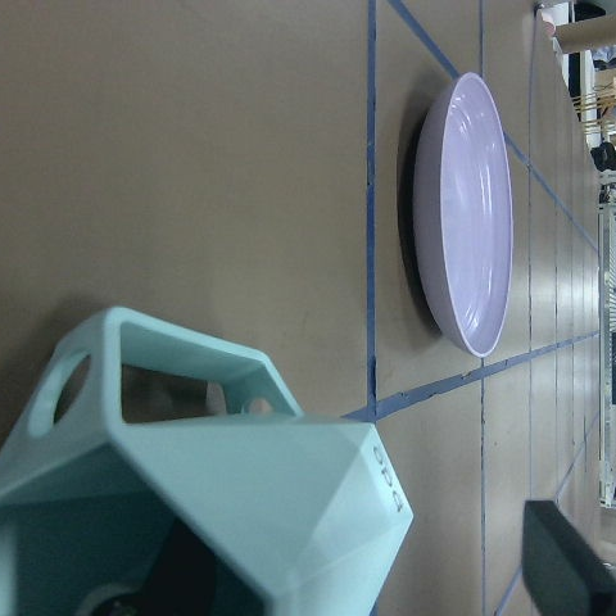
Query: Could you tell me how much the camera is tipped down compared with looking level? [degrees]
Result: Around 30 degrees.
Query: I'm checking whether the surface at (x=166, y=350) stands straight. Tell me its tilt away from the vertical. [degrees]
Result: Around 25 degrees.
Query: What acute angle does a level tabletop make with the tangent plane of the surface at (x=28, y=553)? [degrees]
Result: Around 2 degrees.
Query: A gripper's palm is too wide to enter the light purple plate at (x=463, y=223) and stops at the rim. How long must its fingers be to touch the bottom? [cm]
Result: Around 2.2 centimetres.
